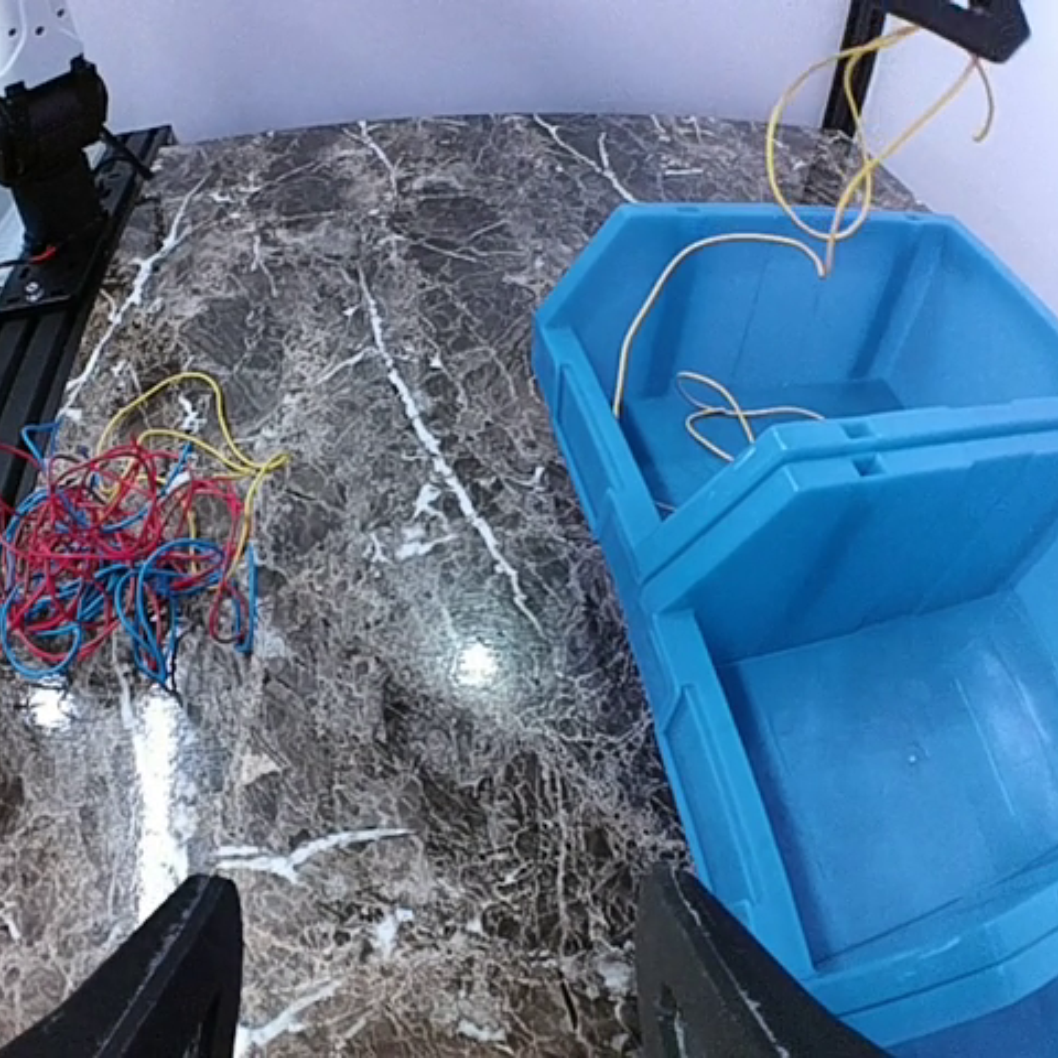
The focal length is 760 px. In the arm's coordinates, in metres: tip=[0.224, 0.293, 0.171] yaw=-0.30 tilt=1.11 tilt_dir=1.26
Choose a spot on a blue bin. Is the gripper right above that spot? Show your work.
Blue bin: at (900, 660)
Going straight down, the gripper lands at: (431, 984)
Offset right in the picture ≈ 0.206 m
Offset up in the picture ≈ 0.113 m
Picture right, in the arm's axes = (cos(yaw), sin(yaw)) = (cos(-0.30), sin(-0.30)) = (0.955, -0.296)
Picture up, in the arm's axes = (-sin(yaw), cos(yaw)) = (0.296, 0.955)
Move = offset right × picture right + offset up × picture up = 0.206 × (0.955, -0.296) + 0.113 × (0.296, 0.955) = (0.230, 0.047) m
Target = tip + move = (0.224, 0.293) + (0.230, 0.047) = (0.454, 0.340) m
Length of the move = √(0.230² + 0.047²) = 0.235 m
Lined up (within 0.02 m)? 0.235 ≥ 0.02, so no
